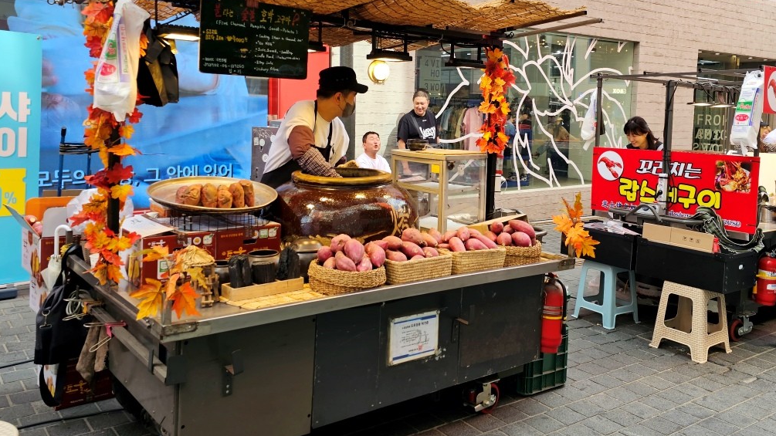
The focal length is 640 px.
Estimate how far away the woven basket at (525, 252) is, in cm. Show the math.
Edge pixels: (505, 257), (541, 251)
Actual span ~ 23.8 cm
Span in pixels = sqrt((541 - 505)**2 + (257 - 251)**2) = 36 px
Depth = focal length * actual span / span in pixels = 640 * 23.8 / 36 = 423.1 cm
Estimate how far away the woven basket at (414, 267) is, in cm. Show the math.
Edge pixels: (385, 273), (452, 265)
Actual span ~ 36.7 cm
Span in pixels = sqrt((452 - 385)**2 + (273 - 265)**2) = 67 px
Depth = focal length * actual span / span in pixels = 640 * 36.7 / 67 = 350.6 cm
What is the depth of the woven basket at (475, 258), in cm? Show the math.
Edge pixels: (452, 263), (505, 257)
Actual span ~ 32.2 cm
Span in pixels = sqrt((505 - 452)**2 + (263 - 257)**2) = 53 px
Depth = focal length * actual span / span in pixels = 640 * 32.2 / 53 = 388.8 cm
